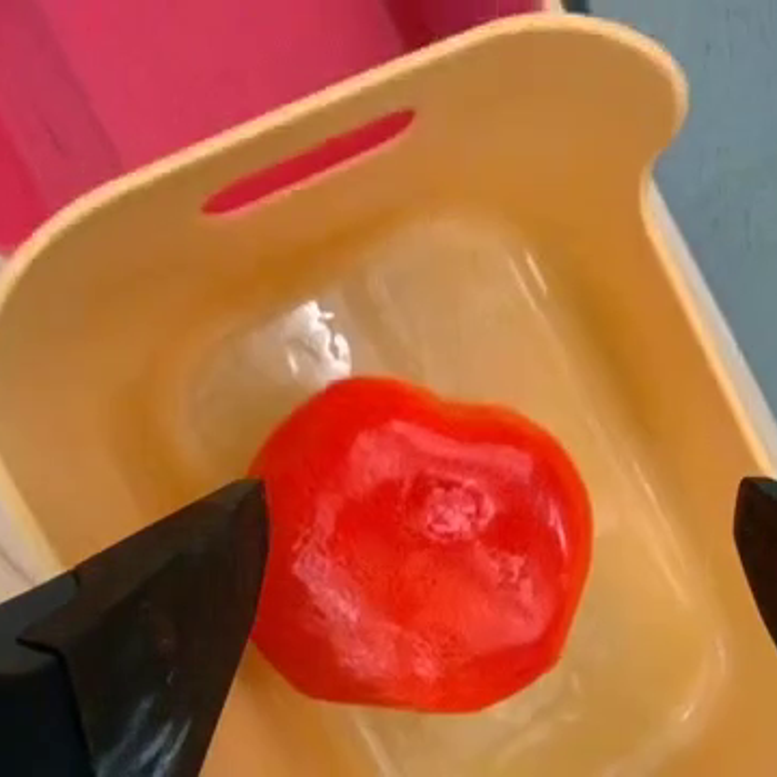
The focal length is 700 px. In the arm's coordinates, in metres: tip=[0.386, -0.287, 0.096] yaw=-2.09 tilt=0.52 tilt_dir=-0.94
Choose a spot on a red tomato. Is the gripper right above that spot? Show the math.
Red tomato: at (426, 497)
Going straight down, the gripper lands at: (455, 503)
Offset right in the image ≈ -0.006 m
Offset up in the image ≈ 0.000 m
Image right, in the arm's axes = (cos(yaw), sin(yaw)) = (cos(-2.09), sin(-2.09)) = (-0.496, -0.868)
Image up, in the arm's axes = (-sin(yaw), cos(yaw)) = (0.868, -0.496)
Move = offset right * image right + offset up * image up = -0.006 * (-0.496, -0.868) + 0.000 * (0.868, -0.496) = (0.003, 0.005) m
New position = tip + move = (0.386, -0.287) + (0.003, 0.005) = (0.389, -0.282) m
Length of the move = sqrt(0.003^2 + 0.005^2) = 0.006 m
Lined up (within 0.02 m)? 0.006 < 0.02, so yes
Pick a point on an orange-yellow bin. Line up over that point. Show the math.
Orange-yellow bin: at (456, 266)
Going straight down, the gripper lands at: (455, 503)
Offset right in the image ≈ 0.014 m
Offset up in the image ≈ 0.064 m
Image right, in the arm's axes = (cos(yaw), sin(yaw)) = (cos(-2.09), sin(-2.09)) = (-0.496, -0.868)
Image up, in the arm's axes = (-sin(yaw), cos(yaw)) = (0.868, -0.496)
Move = offset right * image right + offset up * image up = 0.014 * (-0.496, -0.868) + 0.064 * (0.868, -0.496) = (0.049, -0.044) m
New position = tip + move = (0.386, -0.287) + (0.049, -0.044) = (0.435, -0.331) m
Length of the move = sqrt(0.049^2 + (-0.044)^2) = 0.066 m
Already lined up (within 0.02 m)? 0.066 >= 0.02, so no
